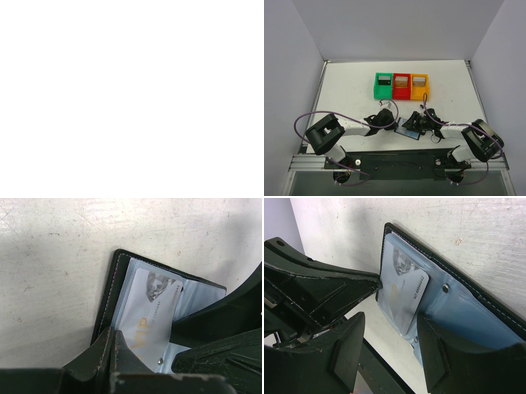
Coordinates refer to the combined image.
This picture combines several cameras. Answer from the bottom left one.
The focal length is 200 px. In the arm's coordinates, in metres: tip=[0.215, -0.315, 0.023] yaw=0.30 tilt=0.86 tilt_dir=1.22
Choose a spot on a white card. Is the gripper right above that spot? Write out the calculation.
White card: pixel (149, 313)
Spot straight below the gripper: (106, 329)
Error right in the image ≈ 0.034 m
Error up in the image ≈ 0.011 m
Image right, in the arm's axes = (cos(yaw), sin(yaw)) = (cos(0.30), sin(0.30)) = (0.955, 0.296)
Image up, in the arm's axes = (-sin(yaw), cos(yaw)) = (-0.296, 0.955)
Move = error right × image right + error up × image up = 0.034 × (0.955, 0.296) + 0.011 × (-0.296, 0.955) = (0.029, 0.021) m
New position = tip + move = (0.215, -0.315) + (0.029, 0.021) = (0.244, -0.294) m
Distance to move = √(0.029² + 0.021²) = 0.036 m
Lined up (within 0.02 m)? 0.036 ≥ 0.02, so no
